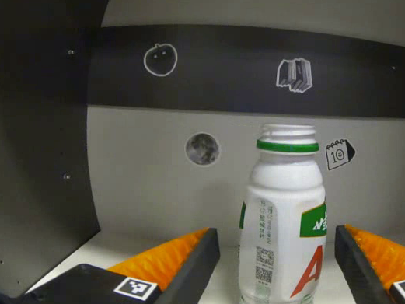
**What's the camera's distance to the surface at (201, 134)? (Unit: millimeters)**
about 296 mm

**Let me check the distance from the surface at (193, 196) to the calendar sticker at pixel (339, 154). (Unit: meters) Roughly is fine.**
about 0.20 m

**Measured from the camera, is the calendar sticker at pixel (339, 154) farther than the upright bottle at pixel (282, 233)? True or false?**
true

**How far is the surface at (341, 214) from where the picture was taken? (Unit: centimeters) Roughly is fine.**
about 29 cm

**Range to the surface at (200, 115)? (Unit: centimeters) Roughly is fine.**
about 29 cm

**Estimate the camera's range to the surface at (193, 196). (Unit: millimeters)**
about 317 mm

